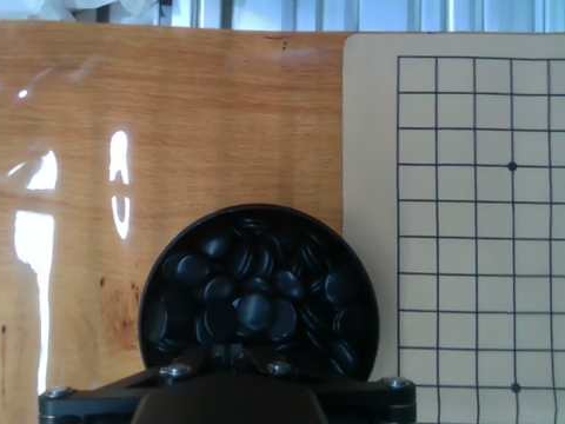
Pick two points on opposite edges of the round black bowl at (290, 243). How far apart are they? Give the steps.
Actual span ≈ 12.6 cm
Edges: (146, 282), (375, 295)
Apparent span = √((375 − 146)² + (295 − 282)²) = 229 px
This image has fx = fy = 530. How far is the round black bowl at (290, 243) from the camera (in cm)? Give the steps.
Depth = focal length × actual span ÷ apparent span = 530 × 12.6 ÷ 229 = 29.2 cm
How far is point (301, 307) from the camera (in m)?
0.30
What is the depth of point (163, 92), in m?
0.34
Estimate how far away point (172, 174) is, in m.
0.34
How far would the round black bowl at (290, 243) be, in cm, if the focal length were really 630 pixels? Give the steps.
Depth = focal length × actual span ÷ apparent span = 630 × 12.6 ÷ 229 = 34.7 cm
